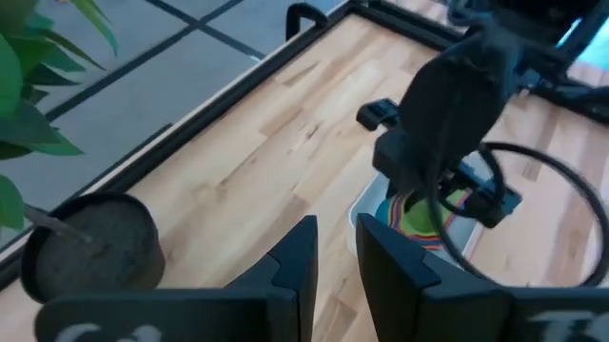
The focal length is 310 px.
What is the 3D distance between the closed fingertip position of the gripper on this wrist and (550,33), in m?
0.234

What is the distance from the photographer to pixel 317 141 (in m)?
0.551

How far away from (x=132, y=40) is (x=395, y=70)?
2.001 meters

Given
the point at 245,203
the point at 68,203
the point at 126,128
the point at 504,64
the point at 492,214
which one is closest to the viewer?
the point at 504,64

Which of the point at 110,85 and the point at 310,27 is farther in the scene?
the point at 110,85

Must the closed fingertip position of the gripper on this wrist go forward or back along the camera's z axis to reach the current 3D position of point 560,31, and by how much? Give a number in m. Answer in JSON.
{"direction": "forward", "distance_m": 0.107}

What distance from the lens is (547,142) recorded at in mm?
565

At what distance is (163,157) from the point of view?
504 millimetres

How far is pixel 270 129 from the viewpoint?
1.847 ft

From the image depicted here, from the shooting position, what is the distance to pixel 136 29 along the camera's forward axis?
2.082m

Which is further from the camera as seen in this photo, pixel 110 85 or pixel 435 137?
pixel 110 85

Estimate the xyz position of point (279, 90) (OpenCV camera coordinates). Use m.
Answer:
(-0.056, -0.169, 0.622)

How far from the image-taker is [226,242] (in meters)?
0.436

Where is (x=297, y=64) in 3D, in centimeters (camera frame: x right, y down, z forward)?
(-2.1, -24.1, 67.2)

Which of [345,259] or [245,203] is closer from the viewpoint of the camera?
[345,259]

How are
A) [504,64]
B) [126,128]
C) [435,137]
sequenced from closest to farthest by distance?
[504,64] → [435,137] → [126,128]

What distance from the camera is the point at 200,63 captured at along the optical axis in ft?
6.324

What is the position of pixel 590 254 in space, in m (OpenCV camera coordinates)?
(0.413, 0.117, 0.445)

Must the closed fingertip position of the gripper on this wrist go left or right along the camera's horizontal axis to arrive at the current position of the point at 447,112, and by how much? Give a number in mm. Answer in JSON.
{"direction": "right", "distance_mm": 91}

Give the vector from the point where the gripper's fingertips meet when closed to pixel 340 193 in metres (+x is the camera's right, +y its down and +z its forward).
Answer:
(0.043, 0.011, 0.383)

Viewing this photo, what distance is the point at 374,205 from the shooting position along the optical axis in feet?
1.369

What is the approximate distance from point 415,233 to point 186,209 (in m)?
0.324

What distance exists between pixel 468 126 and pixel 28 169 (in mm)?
1845

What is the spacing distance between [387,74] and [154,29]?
202.6cm

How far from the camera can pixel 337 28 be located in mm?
766

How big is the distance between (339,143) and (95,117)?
1609 millimetres

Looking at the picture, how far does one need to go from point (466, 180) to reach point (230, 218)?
0.318 meters
